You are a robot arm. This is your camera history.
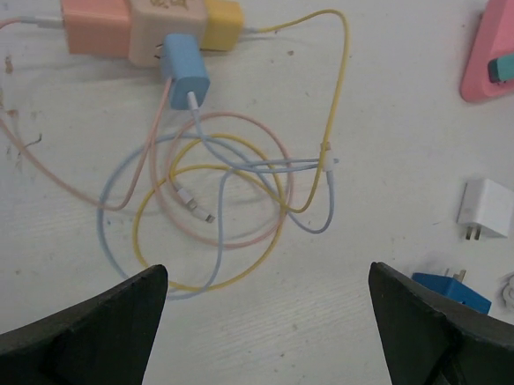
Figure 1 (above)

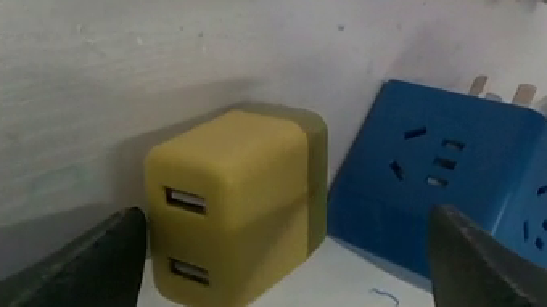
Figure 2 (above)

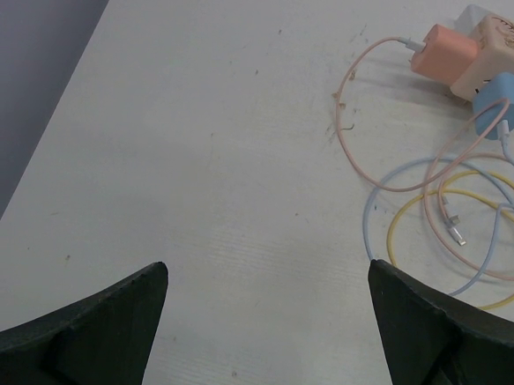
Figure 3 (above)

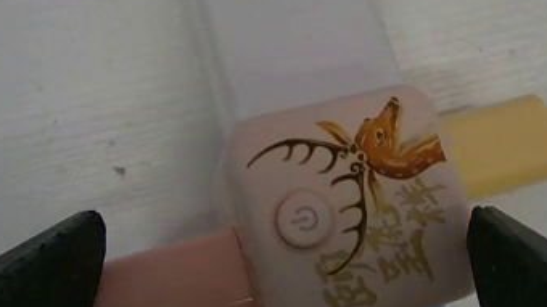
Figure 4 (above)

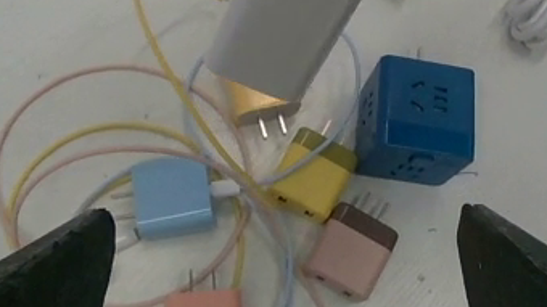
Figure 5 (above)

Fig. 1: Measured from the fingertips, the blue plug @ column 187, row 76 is 18.0 centimeters away.
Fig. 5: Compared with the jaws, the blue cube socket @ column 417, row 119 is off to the right.
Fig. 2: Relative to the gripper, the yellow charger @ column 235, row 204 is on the left.
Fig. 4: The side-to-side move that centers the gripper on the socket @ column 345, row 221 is 1.3 centimeters right.
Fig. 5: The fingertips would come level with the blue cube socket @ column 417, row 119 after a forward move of 15.7 centimeters.
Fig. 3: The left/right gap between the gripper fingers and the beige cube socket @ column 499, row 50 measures 19.2 centimeters right.
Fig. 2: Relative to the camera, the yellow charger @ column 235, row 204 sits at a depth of 13.6 centimeters.
